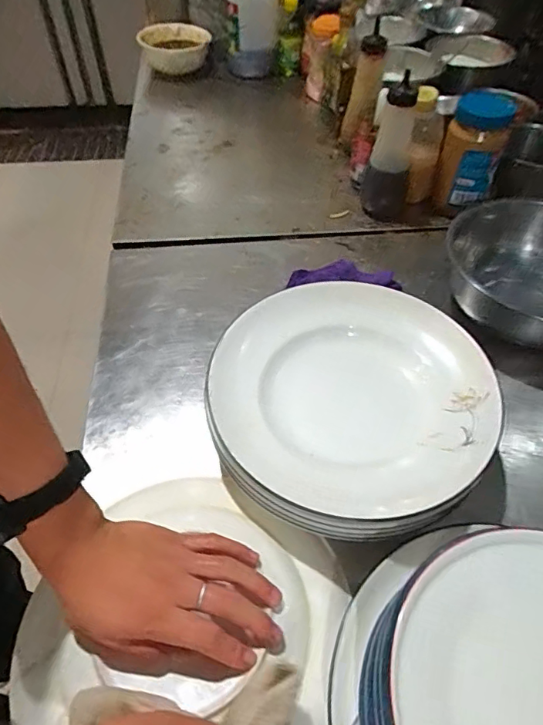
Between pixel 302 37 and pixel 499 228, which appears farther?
pixel 302 37

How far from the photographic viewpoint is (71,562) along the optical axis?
0.38 m

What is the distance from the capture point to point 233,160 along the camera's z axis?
38.24 inches

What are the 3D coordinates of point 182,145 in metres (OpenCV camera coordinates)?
(-0.189, -0.462, 1.061)

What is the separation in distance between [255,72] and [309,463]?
1.18 m

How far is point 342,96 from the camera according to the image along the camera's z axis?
1109 mm

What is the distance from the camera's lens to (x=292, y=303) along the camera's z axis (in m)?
0.59

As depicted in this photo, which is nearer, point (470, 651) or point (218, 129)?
point (470, 651)

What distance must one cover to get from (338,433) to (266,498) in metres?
0.12

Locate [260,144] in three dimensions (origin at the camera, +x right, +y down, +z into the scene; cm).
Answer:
(-2.4, -47.4, 108.4)

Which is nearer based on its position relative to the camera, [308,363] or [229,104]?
[308,363]

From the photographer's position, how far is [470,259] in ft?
2.39

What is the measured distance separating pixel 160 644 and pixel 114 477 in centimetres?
21.2

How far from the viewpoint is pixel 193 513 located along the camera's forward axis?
19.25 inches

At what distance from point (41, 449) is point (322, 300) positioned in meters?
0.36

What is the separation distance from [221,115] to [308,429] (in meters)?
0.93

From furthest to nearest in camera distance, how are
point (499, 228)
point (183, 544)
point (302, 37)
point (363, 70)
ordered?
point (302, 37)
point (363, 70)
point (499, 228)
point (183, 544)

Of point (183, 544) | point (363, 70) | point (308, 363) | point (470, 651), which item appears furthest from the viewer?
point (363, 70)

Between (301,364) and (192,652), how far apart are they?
0.31 m

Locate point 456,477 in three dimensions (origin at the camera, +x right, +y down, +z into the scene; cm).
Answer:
(16.7, 10.4, 44.6)

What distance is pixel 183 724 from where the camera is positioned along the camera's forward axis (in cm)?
33.0

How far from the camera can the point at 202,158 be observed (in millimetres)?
997

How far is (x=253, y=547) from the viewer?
44.3 cm
